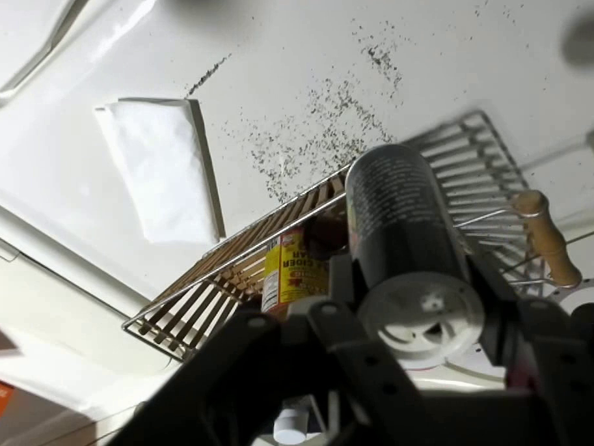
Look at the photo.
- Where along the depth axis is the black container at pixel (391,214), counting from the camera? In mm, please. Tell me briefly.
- The depth is 175 millimeters.
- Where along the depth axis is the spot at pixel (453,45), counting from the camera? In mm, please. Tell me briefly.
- The depth is 389 millimeters.
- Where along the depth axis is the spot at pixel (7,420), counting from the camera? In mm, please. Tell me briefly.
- The depth is 865 millimeters.
